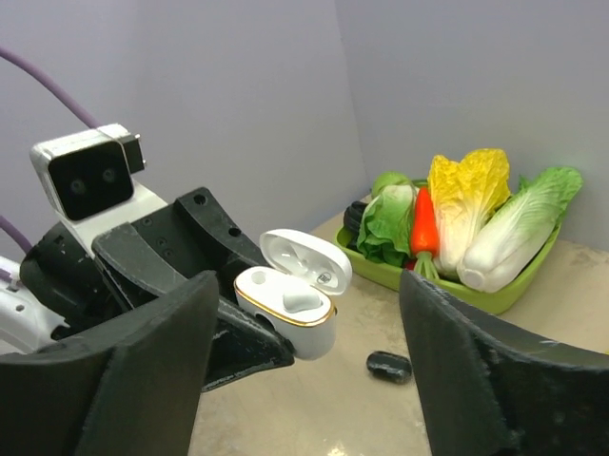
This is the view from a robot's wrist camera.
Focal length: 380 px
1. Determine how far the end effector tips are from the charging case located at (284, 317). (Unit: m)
0.021 meters
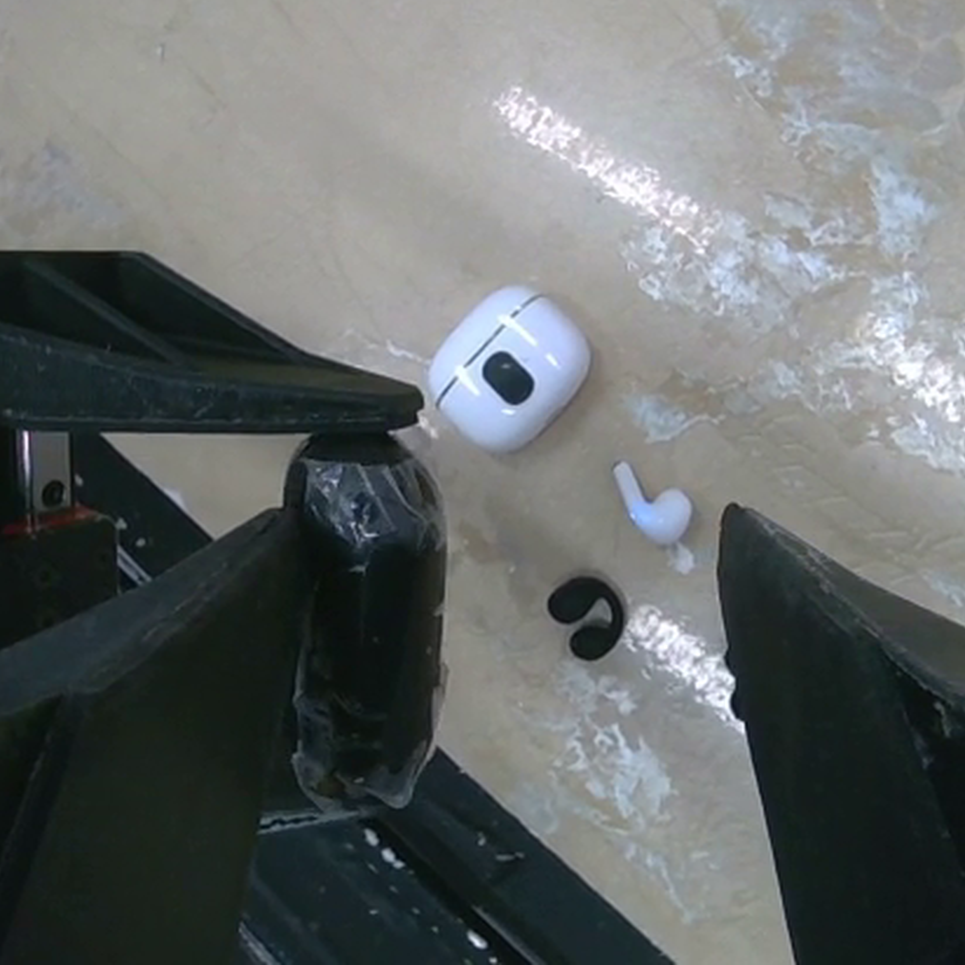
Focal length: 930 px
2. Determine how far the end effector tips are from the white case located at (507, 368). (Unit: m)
0.155 meters
